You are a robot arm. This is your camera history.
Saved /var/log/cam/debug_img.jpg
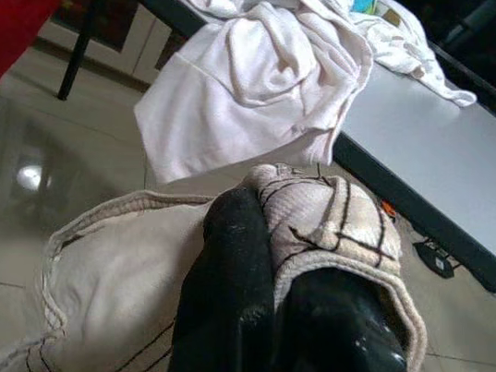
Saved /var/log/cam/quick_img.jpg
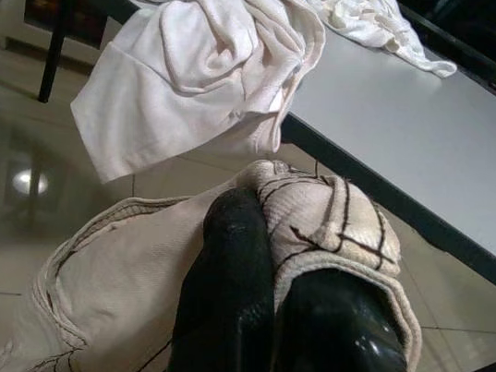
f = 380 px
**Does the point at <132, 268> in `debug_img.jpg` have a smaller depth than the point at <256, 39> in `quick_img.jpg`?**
Yes

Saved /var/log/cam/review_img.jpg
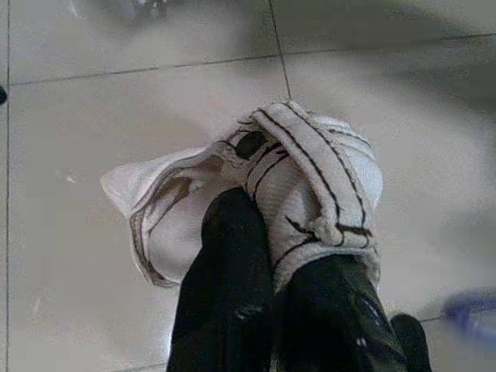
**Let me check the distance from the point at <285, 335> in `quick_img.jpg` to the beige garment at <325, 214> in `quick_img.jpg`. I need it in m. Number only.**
0.022

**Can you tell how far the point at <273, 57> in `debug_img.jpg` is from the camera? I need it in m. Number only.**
0.239

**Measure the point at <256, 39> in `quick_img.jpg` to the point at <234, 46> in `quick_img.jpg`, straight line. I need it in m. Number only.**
0.028

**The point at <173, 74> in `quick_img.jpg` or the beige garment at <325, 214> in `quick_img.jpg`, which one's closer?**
beige garment at <325, 214> in `quick_img.jpg`

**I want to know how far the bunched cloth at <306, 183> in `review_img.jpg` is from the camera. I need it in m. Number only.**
0.069

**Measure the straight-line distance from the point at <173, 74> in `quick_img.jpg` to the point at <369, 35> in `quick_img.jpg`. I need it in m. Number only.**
0.384

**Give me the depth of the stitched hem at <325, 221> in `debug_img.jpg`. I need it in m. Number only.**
0.067

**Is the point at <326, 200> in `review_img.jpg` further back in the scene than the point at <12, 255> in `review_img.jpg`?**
No

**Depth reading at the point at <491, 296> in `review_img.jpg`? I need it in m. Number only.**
0.709

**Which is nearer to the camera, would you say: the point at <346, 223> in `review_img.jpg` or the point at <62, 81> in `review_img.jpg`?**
point at <346, 223> in `review_img.jpg`

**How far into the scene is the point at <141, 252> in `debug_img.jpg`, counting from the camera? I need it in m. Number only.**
0.117

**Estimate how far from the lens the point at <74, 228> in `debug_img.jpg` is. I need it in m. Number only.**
0.146

